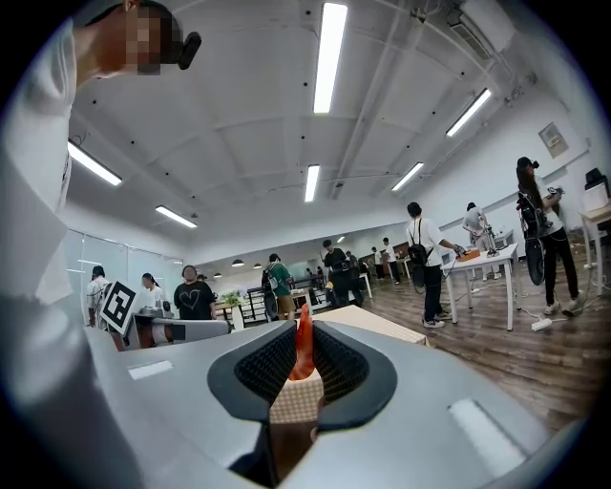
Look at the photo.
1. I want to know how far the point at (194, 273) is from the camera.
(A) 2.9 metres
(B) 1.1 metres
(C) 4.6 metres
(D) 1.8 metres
D
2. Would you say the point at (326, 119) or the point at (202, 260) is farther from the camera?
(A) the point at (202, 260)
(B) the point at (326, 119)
A
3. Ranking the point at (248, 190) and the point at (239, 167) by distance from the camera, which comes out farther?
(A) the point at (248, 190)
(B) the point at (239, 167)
A
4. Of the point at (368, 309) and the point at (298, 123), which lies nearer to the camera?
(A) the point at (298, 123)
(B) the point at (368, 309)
A
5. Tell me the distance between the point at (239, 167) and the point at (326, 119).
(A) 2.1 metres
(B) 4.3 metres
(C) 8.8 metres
A
